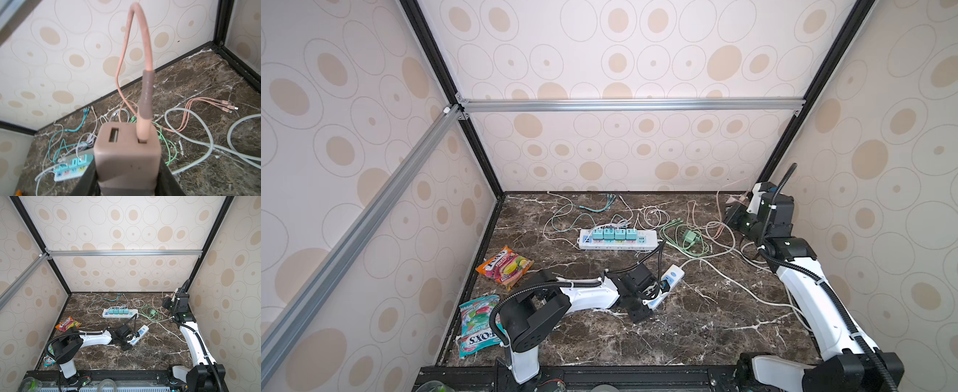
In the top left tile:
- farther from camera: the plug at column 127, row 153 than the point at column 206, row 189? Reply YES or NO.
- NO.
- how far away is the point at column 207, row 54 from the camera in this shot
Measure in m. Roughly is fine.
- 0.42 m, roughly.
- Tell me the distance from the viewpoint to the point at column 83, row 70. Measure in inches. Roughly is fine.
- Close to 19 in.
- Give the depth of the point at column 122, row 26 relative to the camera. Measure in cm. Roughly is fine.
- I'd say 38 cm.
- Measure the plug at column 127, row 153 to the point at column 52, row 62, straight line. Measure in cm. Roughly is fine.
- Roughly 52 cm.
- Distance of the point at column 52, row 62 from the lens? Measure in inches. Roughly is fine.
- Maybe 17 in.
